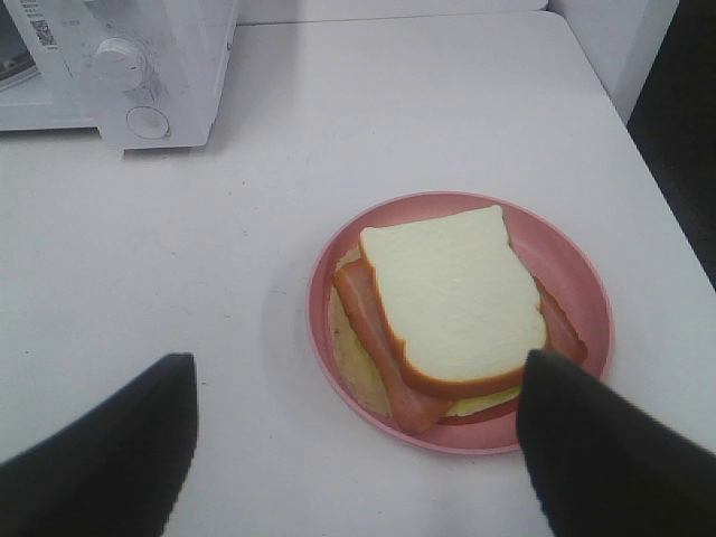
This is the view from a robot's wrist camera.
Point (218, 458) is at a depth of 0.35 metres.
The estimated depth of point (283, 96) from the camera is 0.60 metres.
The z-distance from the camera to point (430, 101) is 0.59 metres.
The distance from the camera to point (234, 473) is 0.35 metres.
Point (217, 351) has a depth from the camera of 0.40 metres.
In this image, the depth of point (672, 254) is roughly 0.45 metres.
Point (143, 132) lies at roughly 0.51 metres from the camera.
